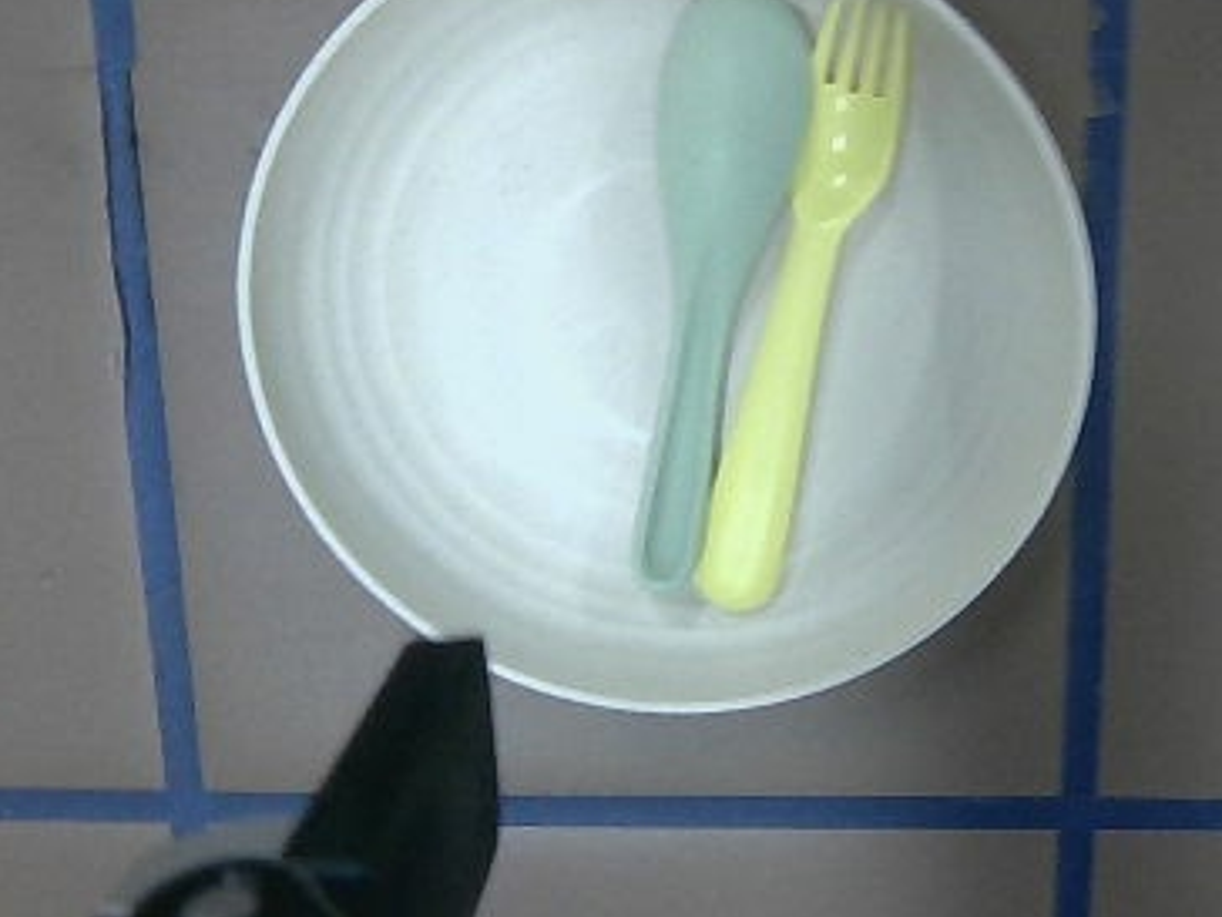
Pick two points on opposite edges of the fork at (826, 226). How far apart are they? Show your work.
True size ≈ 15.8 cm
Opposite edges: (739, 609), (879, 0)
Size in the image = √((879 - 739)² + (609 - 0)²) = 625 px
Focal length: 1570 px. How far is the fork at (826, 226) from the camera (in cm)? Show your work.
Distance = focal length · true size / size in the image = 1570 · 15.8 / 625 = 39.7 cm
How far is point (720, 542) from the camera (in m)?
0.40
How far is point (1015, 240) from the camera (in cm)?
40.0
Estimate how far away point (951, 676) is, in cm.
43.4
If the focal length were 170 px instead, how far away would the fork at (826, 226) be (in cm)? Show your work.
Distance = focal length · true size / size in the image = 170 · 15.8 / 625 = 4.3 cm
